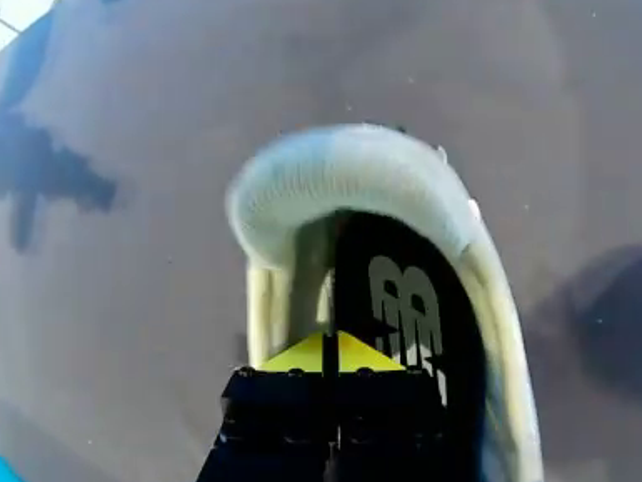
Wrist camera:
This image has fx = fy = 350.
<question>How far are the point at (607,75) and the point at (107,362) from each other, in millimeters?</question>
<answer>Approx. 379 millimeters</answer>
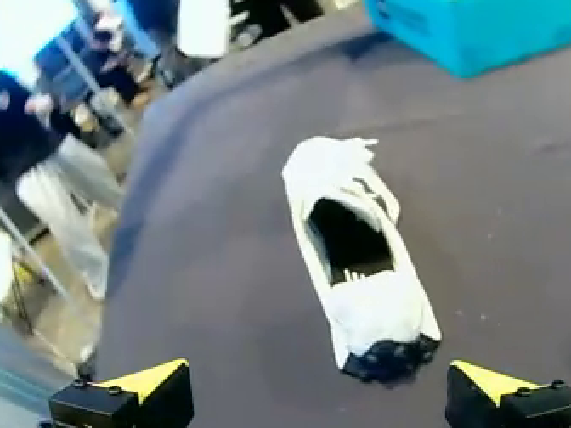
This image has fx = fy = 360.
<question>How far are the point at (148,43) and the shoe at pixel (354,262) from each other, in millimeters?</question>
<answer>Approx. 3193 millimeters</answer>
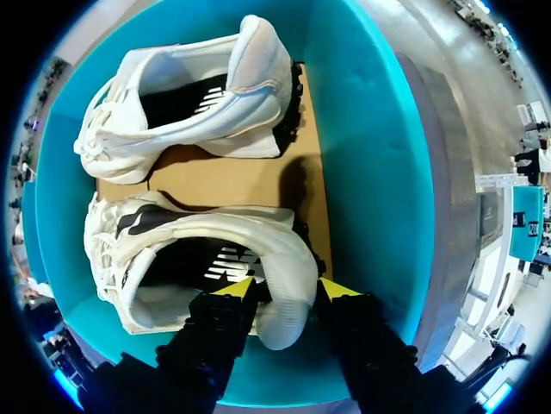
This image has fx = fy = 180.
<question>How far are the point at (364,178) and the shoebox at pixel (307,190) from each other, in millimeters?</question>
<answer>Approx. 92 millimeters</answer>
